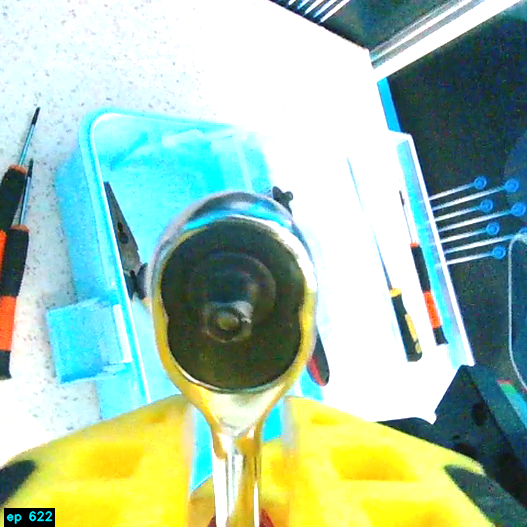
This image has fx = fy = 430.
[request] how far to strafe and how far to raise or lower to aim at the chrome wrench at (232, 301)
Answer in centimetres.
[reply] left: 0.1 cm, up: 3.6 cm
